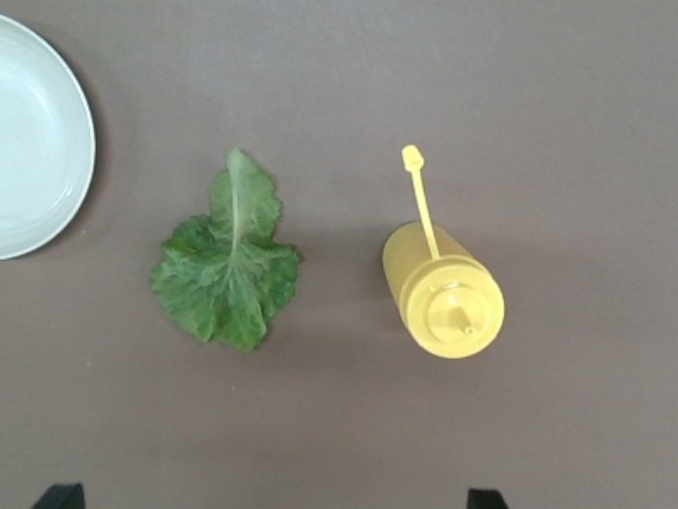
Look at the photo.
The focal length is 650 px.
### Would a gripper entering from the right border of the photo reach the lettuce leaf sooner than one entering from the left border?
no

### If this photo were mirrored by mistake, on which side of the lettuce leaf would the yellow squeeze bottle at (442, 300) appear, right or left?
left

